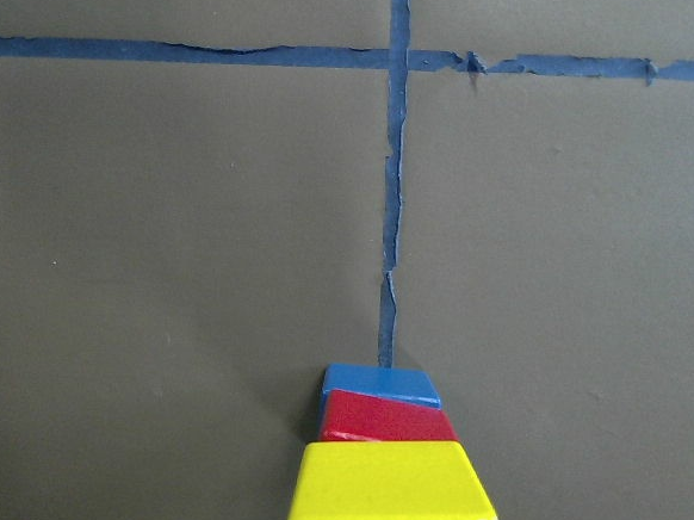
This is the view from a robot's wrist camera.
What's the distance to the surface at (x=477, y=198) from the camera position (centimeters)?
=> 27.6
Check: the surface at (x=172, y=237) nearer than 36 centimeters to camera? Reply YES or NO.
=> YES.
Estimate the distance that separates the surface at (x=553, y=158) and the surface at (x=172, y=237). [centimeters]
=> 19.4
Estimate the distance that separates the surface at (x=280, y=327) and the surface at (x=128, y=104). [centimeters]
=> 13.3
